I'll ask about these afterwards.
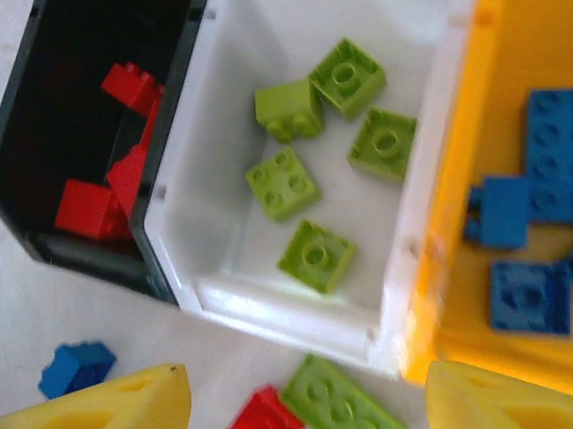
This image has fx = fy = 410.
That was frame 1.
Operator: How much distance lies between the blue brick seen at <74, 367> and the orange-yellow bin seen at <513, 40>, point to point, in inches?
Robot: 11.6
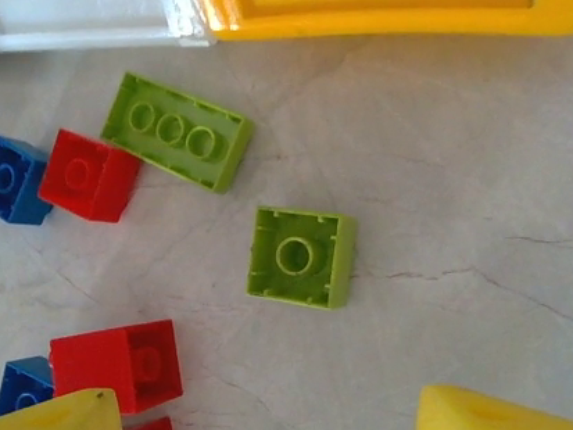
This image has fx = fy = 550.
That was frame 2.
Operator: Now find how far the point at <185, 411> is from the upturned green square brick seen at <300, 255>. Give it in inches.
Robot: 3.3
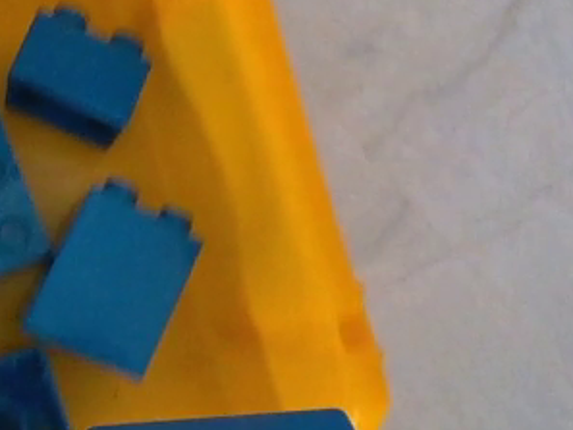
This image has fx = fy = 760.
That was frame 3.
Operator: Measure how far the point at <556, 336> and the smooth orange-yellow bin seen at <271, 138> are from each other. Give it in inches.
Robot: 6.4
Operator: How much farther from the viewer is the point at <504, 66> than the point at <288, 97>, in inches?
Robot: 4.7
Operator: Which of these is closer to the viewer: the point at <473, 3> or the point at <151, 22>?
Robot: point at <151, 22>
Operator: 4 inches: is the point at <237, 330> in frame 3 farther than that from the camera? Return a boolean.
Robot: True
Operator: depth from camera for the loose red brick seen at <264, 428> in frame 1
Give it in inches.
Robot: 8.2
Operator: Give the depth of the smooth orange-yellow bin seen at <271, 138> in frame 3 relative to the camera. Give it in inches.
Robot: 6.1
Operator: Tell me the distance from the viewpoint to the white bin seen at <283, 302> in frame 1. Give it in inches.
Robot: 7.7
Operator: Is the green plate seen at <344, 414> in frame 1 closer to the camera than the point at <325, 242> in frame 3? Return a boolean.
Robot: False
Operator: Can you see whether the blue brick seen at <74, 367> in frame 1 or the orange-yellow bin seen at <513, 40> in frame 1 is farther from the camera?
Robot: blue brick
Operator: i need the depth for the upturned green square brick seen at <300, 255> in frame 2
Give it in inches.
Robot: 7.7
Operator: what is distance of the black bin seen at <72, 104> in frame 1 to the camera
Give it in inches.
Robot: 10.7
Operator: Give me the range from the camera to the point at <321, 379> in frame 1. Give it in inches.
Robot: 8.4
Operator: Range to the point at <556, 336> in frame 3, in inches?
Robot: 10.7
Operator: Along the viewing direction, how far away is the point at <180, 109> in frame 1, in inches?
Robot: 7.7
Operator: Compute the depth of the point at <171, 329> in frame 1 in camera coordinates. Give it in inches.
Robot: 10.4
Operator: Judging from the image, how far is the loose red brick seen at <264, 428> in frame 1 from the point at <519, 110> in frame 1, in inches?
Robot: 8.4
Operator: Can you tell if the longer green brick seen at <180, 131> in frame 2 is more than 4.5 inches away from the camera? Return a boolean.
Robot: True
